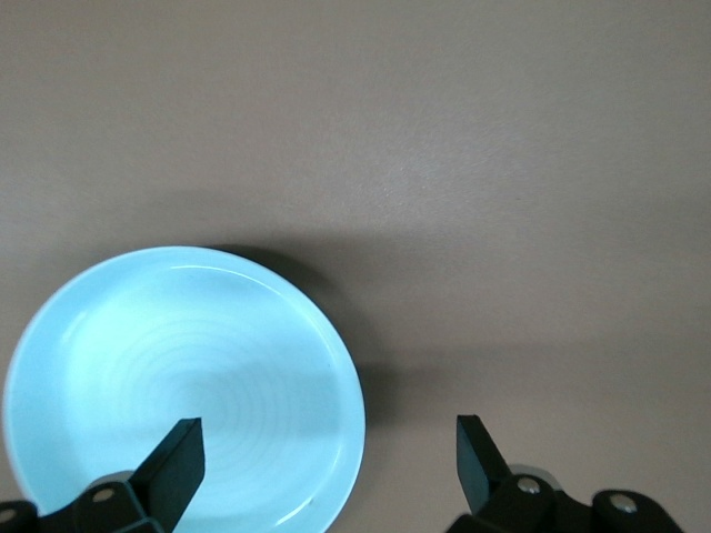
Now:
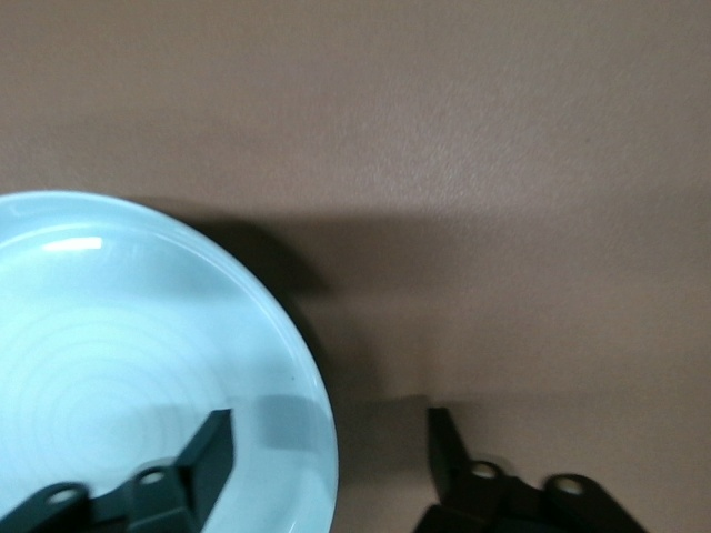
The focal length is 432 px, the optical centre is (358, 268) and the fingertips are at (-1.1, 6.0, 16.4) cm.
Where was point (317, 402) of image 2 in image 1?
[346, 375]
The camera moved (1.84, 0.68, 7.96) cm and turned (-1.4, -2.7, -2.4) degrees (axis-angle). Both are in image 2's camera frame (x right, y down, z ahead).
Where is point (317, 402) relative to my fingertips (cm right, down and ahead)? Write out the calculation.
Match in image 1: (346, 375)
Lens distortion: small
Corrected for the turn = (346, 375) rotated by (1.4, 2.7, 2.4) degrees = (362, 364)
Shift in x = 362 − 317 = 45 px
Pixels from centre = 362 − 358 = 4 px
Depth = (focal length × move right − pixels from centre × move ahead) / shift = (432 × 1.84 − 4 × 7.96) / 45 = (794.88 − 31.84) / 45 = 763.04 / 45 = 17.0 cm
Right of the camera = (x − centre x) × depth / focal length = (317 − 358) × 17.0 / 432 = -1.6 cm
Down from the camera = (y − centre y) × depth / focal length = (402 − 268) × 17.0 / 432 = 5.3 cm
From the fingertips = (right, down, depth) − fingertips = (-1.6, 5.3, 17.0) − (-1.1, 6.0, 16.4) = (-0.5, -0.7, 0.6) cm
If I closed now, would that point be between the fingertips? maybe
